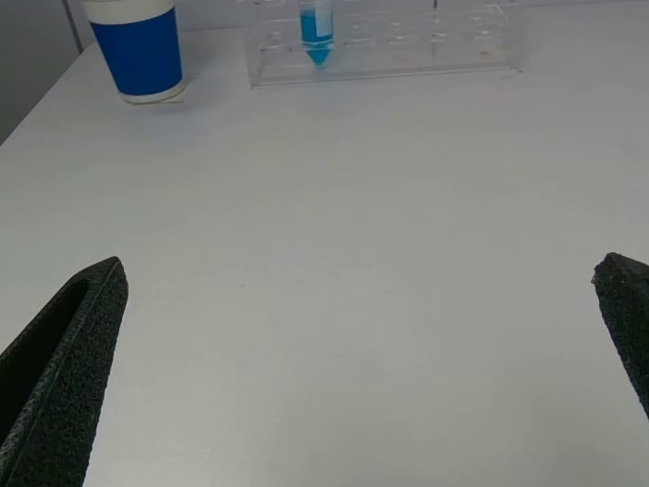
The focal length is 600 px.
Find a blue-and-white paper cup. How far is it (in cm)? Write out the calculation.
Location: (131, 17)
Opposite edges: (98, 42), (176, 33)
Span in pixels = √((176 − 98)² + (42 − 33)²) = 79 px
Actual span ≈ 6.3 cm
Depth = focal length × actual span / span in pixels = 600 × 6.3 / 79 = 47.8 cm
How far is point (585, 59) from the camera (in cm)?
51.7
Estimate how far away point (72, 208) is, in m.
0.399
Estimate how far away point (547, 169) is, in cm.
38.8
